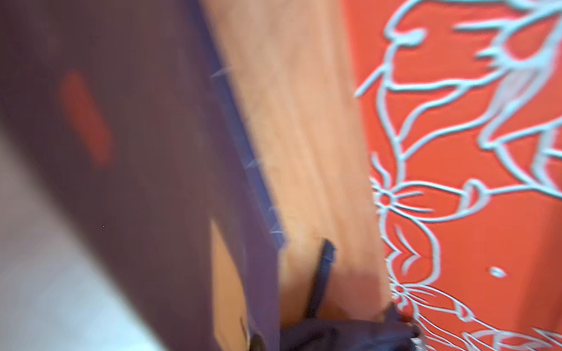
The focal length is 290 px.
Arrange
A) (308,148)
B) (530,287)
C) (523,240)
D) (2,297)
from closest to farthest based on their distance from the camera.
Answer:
(2,297) → (308,148) → (523,240) → (530,287)

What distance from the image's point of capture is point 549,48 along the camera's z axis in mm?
256

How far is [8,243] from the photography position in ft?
0.25

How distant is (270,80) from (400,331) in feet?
0.93

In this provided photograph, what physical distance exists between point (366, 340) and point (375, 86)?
23.7 cm

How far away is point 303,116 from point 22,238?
187 mm

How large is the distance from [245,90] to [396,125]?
0.781 feet

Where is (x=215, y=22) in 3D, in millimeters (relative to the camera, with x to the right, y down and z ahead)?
(-35, -73, 147)

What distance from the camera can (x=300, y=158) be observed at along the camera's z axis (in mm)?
230

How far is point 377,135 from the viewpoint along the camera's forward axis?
371 millimetres

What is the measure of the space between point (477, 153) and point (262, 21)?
27.7cm

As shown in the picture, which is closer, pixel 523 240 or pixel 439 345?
pixel 523 240

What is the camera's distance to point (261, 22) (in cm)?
17.8

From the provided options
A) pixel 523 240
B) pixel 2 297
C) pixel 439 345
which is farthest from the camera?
pixel 439 345

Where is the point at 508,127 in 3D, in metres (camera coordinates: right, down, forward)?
(0.214, -0.042, 0.307)

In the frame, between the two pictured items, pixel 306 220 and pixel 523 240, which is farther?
pixel 523 240

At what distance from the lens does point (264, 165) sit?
0.19m

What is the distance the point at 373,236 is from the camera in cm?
40.5

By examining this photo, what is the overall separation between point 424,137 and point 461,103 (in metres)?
0.05

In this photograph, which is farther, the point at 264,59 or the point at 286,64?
the point at 286,64

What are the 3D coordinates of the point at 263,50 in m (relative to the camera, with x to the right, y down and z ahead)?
(-0.012, -0.072, 0.181)

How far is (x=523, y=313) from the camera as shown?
18.45 inches

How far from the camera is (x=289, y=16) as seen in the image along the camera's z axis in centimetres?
20.1
